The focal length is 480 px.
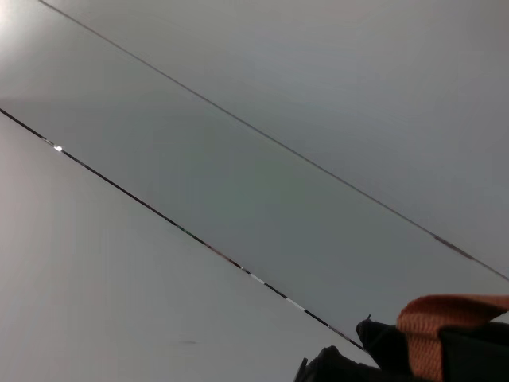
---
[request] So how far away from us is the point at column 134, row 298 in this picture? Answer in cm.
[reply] 86.9
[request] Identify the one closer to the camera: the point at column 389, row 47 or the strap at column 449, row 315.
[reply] strap at column 449, row 315
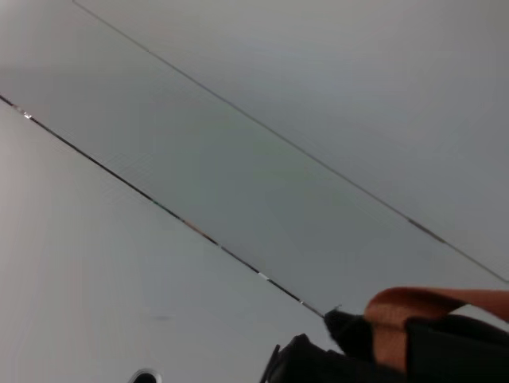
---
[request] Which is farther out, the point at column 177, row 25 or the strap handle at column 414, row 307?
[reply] point at column 177, row 25
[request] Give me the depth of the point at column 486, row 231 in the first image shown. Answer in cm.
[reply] 49.6
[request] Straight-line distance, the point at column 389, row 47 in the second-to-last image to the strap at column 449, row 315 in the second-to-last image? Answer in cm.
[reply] 26.7
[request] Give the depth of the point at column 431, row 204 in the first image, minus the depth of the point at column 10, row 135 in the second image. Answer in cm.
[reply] -44.0
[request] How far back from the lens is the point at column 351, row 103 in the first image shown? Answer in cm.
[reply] 47.0
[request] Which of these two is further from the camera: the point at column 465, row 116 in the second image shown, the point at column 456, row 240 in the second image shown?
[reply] point at column 456, row 240 in the second image shown
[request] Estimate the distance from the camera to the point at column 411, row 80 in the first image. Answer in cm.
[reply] 41.3
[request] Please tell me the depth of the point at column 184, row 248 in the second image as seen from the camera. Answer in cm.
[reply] 90.3
